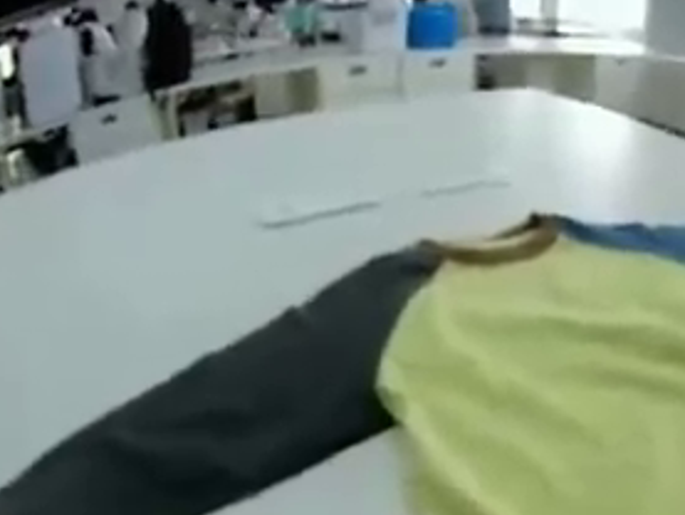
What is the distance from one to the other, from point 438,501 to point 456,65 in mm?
2487

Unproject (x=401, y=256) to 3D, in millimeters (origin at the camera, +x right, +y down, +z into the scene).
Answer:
(49, -1, 432)

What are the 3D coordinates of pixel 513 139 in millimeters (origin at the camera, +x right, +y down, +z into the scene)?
(260, -189, 783)

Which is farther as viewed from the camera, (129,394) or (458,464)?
(129,394)

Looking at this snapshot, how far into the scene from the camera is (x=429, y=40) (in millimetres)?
2518

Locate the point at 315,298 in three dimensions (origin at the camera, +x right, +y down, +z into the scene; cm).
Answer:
(-2.1, 3.0, 40.0)

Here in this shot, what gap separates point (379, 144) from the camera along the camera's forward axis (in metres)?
0.797

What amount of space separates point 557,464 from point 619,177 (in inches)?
19.55

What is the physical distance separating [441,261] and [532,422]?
18.8 cm

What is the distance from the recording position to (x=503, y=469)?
232 millimetres

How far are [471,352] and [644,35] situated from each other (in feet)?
15.926

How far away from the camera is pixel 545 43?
298.9 centimetres

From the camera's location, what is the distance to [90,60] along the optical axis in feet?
6.744

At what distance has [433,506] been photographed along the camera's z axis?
22.2 cm

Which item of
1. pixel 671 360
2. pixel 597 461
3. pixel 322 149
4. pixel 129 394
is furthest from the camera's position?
pixel 322 149

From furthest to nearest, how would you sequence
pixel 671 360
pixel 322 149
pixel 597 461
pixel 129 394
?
1. pixel 322 149
2. pixel 129 394
3. pixel 671 360
4. pixel 597 461

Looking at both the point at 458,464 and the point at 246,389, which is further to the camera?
the point at 246,389

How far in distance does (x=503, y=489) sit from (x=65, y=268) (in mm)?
524

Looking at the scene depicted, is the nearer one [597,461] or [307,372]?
[597,461]

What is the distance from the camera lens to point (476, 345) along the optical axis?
0.317m

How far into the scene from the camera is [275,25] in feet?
18.415

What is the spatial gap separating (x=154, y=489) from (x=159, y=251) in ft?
1.084

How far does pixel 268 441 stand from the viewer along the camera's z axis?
0.895 ft
